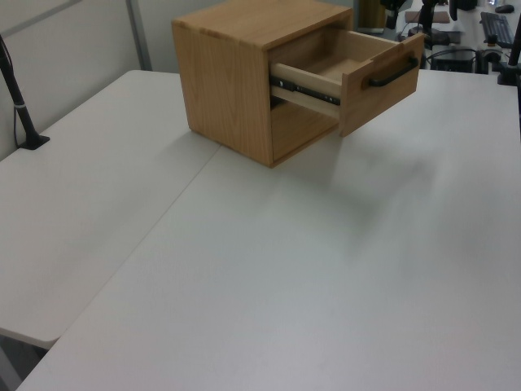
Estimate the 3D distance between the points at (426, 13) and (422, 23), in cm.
2.1
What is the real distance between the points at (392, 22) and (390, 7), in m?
0.038
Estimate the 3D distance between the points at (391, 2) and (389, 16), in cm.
3.5
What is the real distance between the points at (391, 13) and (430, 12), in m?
0.103
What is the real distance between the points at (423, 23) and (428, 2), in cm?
4.3
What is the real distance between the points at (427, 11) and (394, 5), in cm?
10.0
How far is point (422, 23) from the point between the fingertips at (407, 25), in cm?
4.3
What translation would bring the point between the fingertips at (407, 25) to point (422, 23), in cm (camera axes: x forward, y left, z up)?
1.9, -3.7, 1.2
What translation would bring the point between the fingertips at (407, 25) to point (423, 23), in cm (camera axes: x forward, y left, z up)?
1.5, -3.9, 1.0
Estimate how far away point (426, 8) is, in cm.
103.6
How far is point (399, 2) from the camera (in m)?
0.978
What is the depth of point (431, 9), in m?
1.032
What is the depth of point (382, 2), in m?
0.983
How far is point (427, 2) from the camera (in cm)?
103.2
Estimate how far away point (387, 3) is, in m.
0.970
